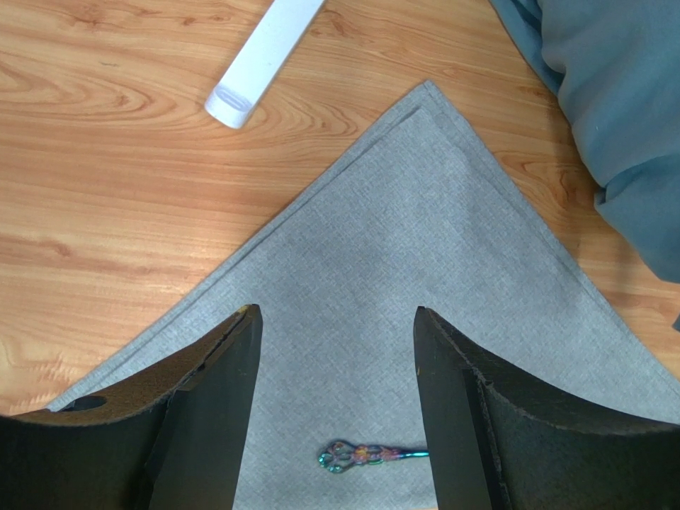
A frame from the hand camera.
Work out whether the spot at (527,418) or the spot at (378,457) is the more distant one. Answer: the spot at (378,457)
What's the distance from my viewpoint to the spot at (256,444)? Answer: ~346 mm
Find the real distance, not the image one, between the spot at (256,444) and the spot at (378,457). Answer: ~99 mm
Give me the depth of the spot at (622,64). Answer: ~296 mm
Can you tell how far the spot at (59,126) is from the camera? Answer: ~320 mm
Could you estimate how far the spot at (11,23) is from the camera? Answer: ~314 mm
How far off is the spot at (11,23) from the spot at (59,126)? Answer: ~76 mm
